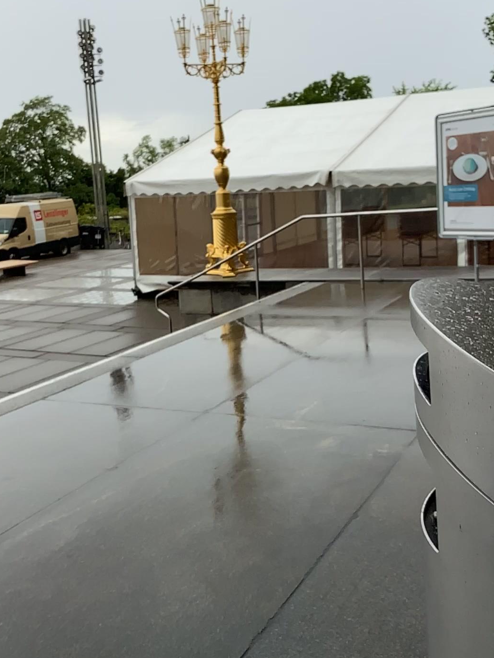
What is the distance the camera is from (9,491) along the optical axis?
12.3 feet

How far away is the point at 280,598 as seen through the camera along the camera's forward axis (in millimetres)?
2699

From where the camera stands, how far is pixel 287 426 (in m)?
4.38

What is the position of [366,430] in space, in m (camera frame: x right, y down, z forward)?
(0.66, 0.56, 4.31)

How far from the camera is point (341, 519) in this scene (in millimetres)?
3248

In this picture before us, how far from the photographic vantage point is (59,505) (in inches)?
140

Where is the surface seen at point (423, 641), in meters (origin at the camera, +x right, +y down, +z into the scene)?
(0.53, 0.94, 2.39)

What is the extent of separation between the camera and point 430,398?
2.97ft

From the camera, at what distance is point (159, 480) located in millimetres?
3767

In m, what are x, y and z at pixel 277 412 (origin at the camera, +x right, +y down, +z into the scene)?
(0.18, 0.50, 4.64)

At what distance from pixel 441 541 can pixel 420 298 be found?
0.31 metres

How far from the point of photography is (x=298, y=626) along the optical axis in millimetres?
2525

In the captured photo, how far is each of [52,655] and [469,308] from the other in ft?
6.62

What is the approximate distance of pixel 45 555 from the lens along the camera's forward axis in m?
3.10

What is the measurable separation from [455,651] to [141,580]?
214cm

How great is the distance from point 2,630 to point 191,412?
7.37ft
